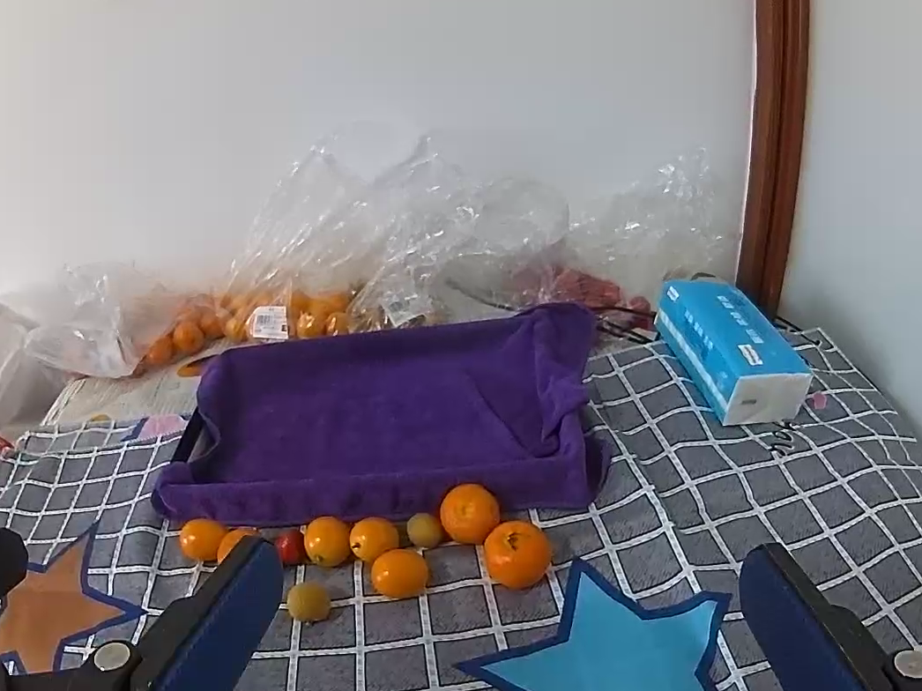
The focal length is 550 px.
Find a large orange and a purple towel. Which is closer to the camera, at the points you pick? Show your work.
Large orange: at (467, 510), depth ≈ 34.8 cm
Purple towel: at (365, 422), depth ≈ 46.1 cm
Compare the depths: 34.8 < 46.1
Answer: large orange
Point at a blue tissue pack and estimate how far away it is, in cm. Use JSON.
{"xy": [742, 363], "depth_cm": 40.9}
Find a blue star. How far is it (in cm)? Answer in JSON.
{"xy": [624, 685], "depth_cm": 26.5}
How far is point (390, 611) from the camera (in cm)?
31.6
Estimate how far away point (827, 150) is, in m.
0.535
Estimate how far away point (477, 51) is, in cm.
53.3
